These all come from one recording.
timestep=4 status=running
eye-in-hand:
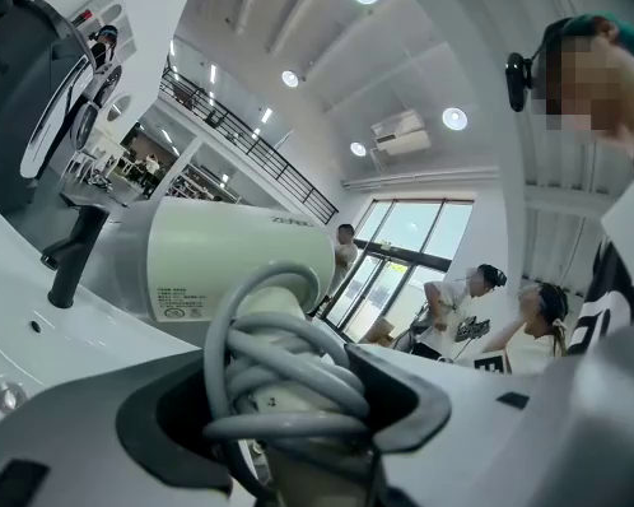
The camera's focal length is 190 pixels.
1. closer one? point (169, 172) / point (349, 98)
Point (169, 172)
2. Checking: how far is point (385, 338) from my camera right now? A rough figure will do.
3.2 m
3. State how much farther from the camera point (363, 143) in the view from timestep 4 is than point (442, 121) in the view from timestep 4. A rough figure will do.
2.1 m
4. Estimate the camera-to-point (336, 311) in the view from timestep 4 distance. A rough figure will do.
5.2 m
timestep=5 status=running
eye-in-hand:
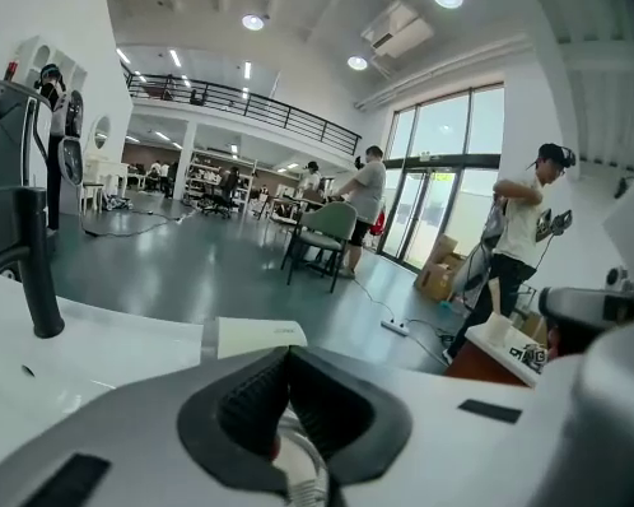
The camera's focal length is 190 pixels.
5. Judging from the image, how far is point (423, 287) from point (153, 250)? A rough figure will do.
3.5 m
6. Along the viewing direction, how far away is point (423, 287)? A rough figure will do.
2.8 m
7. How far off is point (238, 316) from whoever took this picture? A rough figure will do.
1.0 m
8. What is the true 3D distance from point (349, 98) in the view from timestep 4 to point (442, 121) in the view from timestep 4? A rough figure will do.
2.6 m
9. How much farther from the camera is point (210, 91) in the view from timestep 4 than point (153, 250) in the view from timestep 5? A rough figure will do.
4.4 m
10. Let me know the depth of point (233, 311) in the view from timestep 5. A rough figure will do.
1.0 m
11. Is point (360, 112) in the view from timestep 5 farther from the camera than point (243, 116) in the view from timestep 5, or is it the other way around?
Point (360, 112) in the view from timestep 5
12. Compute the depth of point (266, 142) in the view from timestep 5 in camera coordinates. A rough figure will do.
5.1 m
